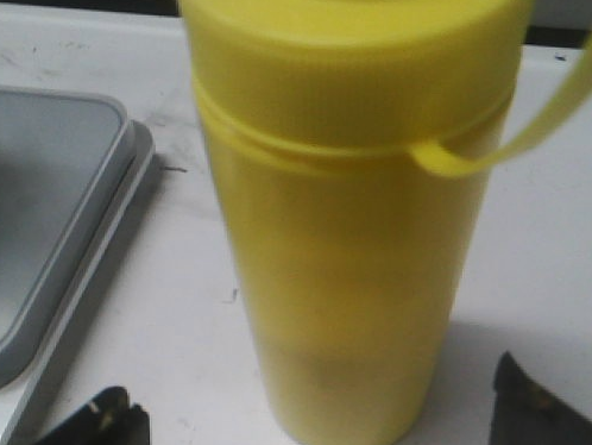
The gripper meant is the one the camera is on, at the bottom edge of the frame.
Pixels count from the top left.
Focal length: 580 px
### What lateral offset do the fingertips have to make up to be aligned with the bottle near (x=350, y=219), in centimetres?
0.5 centimeters to the right.

### How much higher or lower than the tool line is the bottle near (x=350, y=219), as seen by the wrist camera, in centimetres?
4.1 centimeters up.

